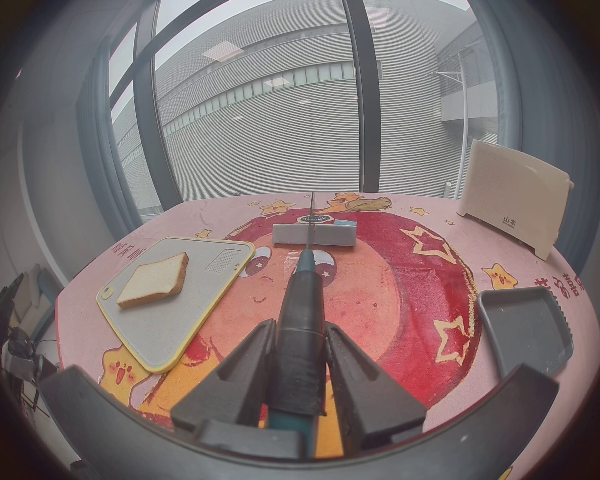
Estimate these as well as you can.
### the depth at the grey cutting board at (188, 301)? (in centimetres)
Maybe 15.1 centimetres.

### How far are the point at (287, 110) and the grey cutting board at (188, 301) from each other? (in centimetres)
89.2 centimetres

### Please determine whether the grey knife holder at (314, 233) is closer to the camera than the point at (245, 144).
yes

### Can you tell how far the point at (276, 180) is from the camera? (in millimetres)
It's about 909 millimetres away.

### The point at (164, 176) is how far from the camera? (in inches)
Maybe 40.2 inches.

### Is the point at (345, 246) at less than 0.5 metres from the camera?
yes

